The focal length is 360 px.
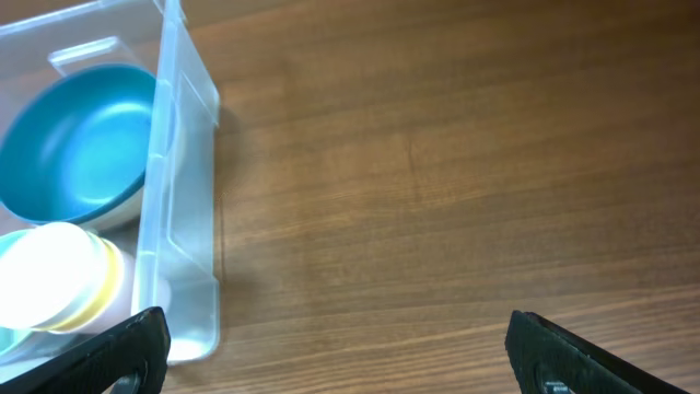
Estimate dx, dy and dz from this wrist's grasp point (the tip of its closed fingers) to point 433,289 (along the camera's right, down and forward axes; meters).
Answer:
(0.079, 0.050, 0.228)

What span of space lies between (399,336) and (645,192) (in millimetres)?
270

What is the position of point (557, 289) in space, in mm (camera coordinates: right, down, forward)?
(183, 81, 306)

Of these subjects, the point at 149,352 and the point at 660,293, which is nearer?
the point at 149,352

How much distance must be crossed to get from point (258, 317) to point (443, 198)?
0.707 ft

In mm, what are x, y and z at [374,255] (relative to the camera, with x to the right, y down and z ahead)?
(27, 58, 346)

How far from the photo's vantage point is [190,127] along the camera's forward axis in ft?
1.189

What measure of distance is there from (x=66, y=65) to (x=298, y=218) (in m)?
0.340

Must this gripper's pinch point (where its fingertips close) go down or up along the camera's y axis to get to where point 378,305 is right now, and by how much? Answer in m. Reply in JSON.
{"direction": "down", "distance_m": 0.065}

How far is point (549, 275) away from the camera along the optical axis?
12.32 inches

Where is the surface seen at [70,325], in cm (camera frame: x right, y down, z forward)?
(-19.9, 9.3, 25.2)

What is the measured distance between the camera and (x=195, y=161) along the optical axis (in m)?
0.363

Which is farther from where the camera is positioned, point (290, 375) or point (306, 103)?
point (306, 103)

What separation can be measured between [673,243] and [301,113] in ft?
1.303

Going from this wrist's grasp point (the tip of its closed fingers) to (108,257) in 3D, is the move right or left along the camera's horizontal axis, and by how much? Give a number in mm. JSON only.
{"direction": "left", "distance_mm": 177}

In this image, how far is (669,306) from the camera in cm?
28.7

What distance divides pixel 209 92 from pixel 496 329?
417 mm

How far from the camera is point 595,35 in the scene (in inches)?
16.91

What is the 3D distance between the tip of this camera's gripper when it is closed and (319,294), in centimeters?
25.0

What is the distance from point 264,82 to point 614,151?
41.7 centimetres

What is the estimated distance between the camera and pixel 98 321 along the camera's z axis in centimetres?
26.2

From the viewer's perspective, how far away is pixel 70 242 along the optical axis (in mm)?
260

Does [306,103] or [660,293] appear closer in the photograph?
[660,293]

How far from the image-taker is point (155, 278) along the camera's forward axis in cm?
23.1

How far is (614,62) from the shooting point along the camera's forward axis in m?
0.406

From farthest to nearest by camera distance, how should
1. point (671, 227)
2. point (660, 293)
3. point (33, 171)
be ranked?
point (33, 171) > point (671, 227) > point (660, 293)

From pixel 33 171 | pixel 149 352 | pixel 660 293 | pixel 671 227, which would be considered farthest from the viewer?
pixel 33 171
